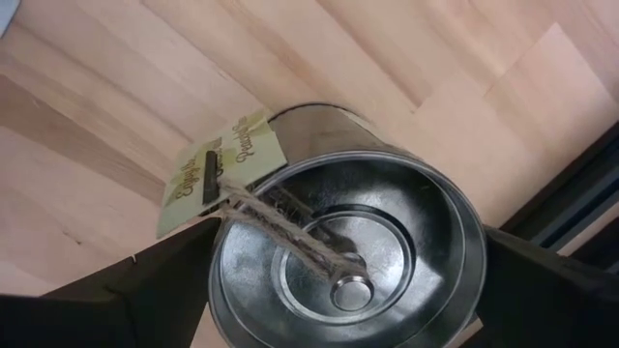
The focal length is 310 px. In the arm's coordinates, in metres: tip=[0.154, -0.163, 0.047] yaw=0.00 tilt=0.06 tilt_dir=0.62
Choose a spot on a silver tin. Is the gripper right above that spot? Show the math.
Silver tin: at (348, 232)
Spot straight below the gripper: (338, 229)
Gap right in the picture ≈ 0.000 m
Gap up in the picture ≈ 0.010 m
Picture right, in the arm's axes = (cos(yaw), sin(yaw)) = (cos(0.00), sin(0.00)) = (1.000, 0.000)
Picture up, in the arm's axes = (-sin(yaw), cos(yaw)) = (0.000, 1.000)
Move = gap right × picture right + gap up × picture up = 0.000 × (1.000, 0.000) + 0.010 × (0.000, 1.000) = (0.000, 0.010) m
Target = tip + move = (0.154, -0.163) + (0.000, 0.010) = (0.154, -0.153) m
Distance to move = √(0.000² + 0.010²) = 0.010 m
Lined up (within 0.02 m)? 0.010 < 0.02, so yes
